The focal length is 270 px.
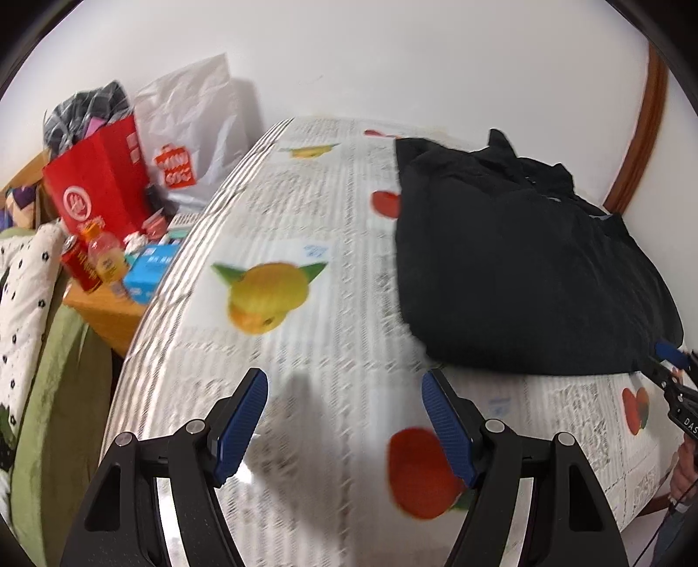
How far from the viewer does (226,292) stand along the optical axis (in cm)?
17.1

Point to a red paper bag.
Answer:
[96,188]

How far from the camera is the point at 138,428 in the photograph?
10.8cm

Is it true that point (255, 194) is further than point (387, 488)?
Yes

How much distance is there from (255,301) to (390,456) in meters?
0.123

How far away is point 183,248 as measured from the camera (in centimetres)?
19.7

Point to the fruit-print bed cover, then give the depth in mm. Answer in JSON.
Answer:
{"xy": [306, 332], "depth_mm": 159}

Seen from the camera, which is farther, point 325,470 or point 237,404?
point 325,470

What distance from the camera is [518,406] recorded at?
13.5 centimetres

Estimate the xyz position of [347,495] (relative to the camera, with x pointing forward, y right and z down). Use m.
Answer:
(0.104, 0.001, 0.092)

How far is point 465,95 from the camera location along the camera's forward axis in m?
0.382

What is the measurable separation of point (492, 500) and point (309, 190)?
0.276 metres

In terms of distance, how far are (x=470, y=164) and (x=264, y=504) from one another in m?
0.422

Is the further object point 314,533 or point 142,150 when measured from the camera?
point 142,150

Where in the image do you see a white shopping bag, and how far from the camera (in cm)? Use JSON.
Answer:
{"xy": [192, 148], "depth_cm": 37.2}

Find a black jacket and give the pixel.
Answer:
(515,262)

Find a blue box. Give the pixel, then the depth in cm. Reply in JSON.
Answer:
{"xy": [148, 271], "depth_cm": 32.0}

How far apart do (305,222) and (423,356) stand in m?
0.146

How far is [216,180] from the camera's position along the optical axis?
0.435m

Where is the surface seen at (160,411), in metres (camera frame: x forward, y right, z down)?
(0.117, -0.104, 0.061)

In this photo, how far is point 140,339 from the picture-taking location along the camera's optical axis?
5.64 inches

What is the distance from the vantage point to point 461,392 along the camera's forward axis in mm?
141
